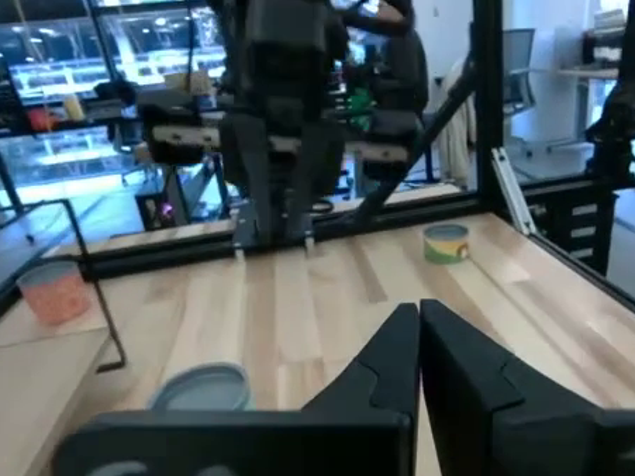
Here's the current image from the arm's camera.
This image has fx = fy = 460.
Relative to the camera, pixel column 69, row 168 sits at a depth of 3558 millimeters.
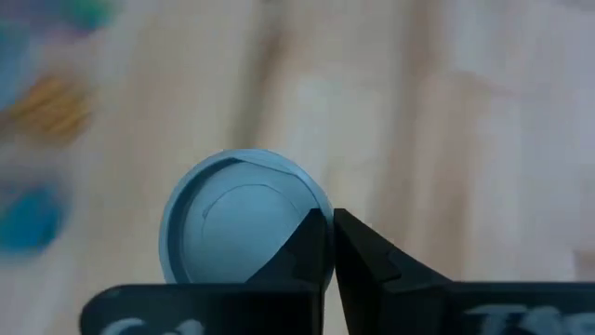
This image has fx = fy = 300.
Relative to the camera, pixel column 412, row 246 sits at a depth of 234 millimeters.
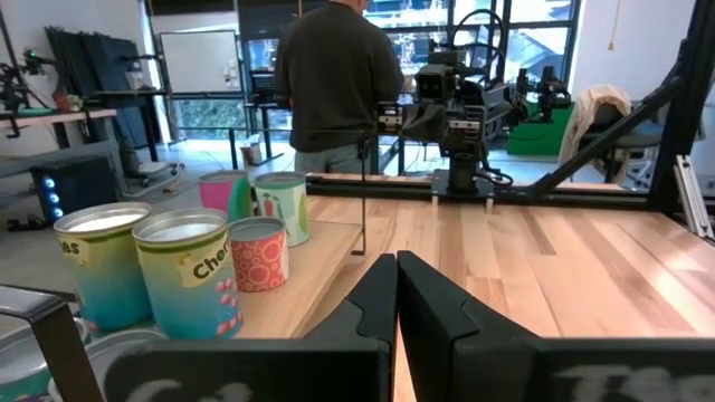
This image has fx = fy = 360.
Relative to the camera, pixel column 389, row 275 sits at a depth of 87 millimeters.
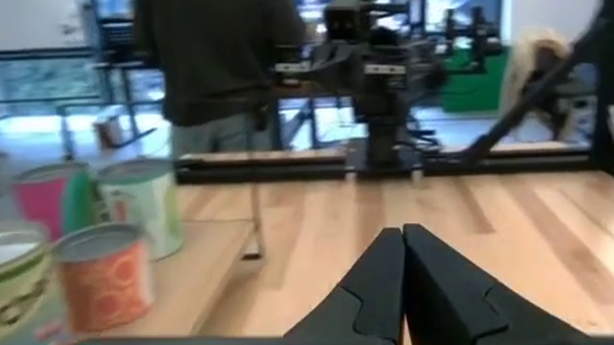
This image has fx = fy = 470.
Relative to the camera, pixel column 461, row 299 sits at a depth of 67 millimeters.
